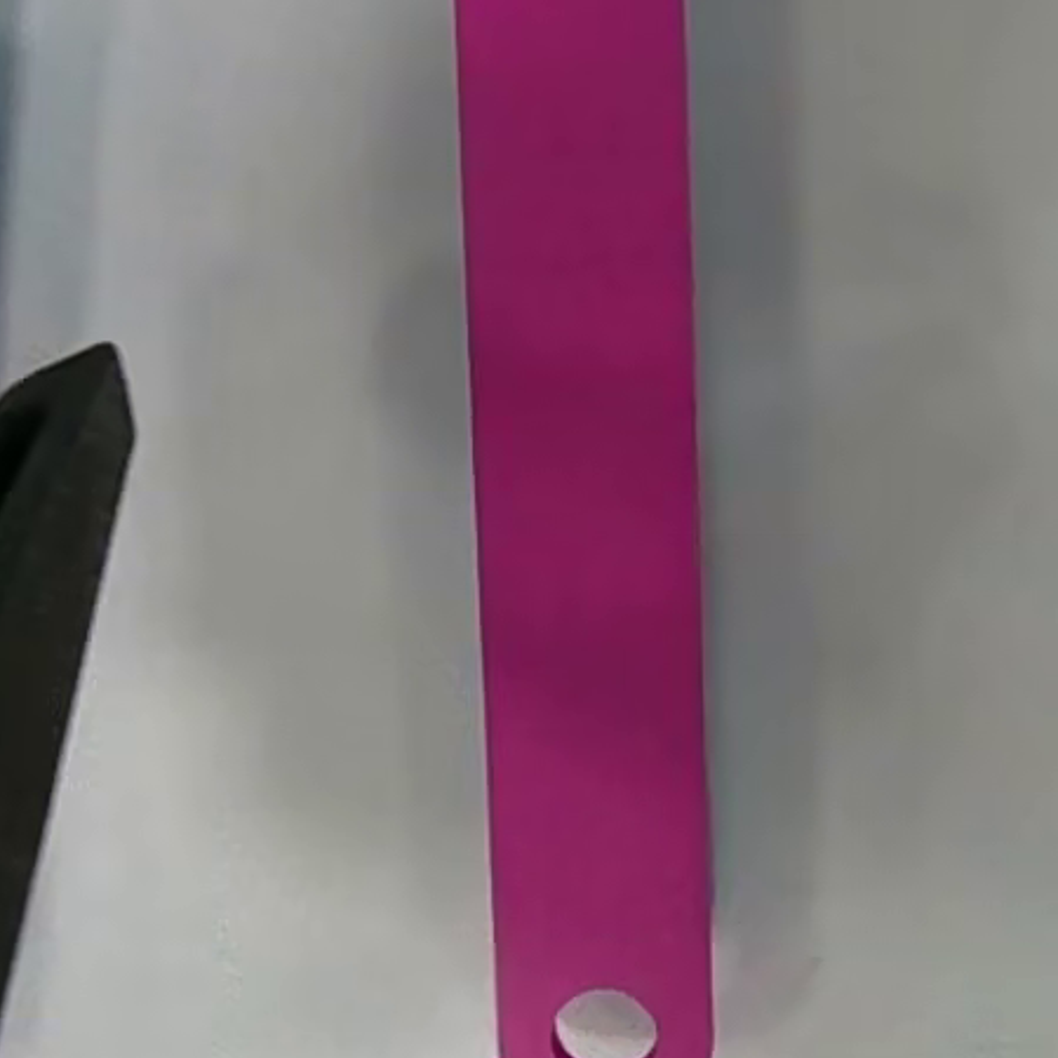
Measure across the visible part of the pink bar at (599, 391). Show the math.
True size ≈ 1.9 cm
Edge pixels: (471, 396), (694, 388)
Apparent size = √((694 − 471)² + (396 − 388)²) = 223 px
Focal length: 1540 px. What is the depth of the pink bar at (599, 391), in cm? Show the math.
Depth = focal length × true size ÷ apparent size = 1540 × 1.9 ÷ 223 = 13.1 cm
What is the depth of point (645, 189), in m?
0.13
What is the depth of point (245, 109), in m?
0.15
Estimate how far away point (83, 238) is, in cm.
14.9
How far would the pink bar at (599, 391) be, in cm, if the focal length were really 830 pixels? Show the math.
Depth = focal length × true size ÷ apparent size = 830 × 1.9 ÷ 223 = 7.1 cm
